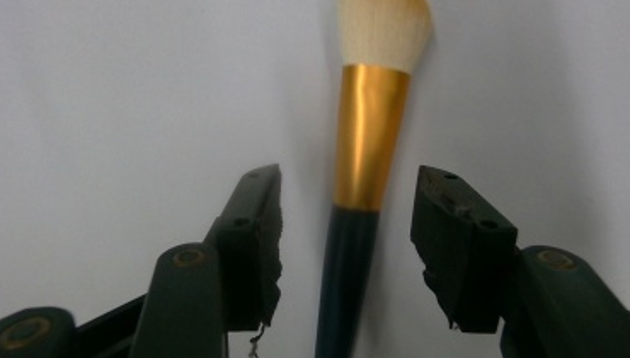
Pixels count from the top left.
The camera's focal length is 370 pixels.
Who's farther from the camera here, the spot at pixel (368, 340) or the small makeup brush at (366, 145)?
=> The spot at pixel (368, 340).
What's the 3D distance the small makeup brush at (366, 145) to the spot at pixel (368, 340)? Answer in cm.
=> 7.4 cm.
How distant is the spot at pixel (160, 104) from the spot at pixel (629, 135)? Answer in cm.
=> 16.3 cm.
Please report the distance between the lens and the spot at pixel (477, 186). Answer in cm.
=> 13.1 cm.
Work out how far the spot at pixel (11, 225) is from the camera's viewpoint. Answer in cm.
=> 13.6 cm.
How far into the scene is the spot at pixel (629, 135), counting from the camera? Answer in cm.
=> 12.8 cm.
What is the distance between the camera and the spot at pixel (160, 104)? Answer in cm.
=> 13.0 cm.
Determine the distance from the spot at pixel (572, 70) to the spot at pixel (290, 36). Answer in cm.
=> 9.7 cm.
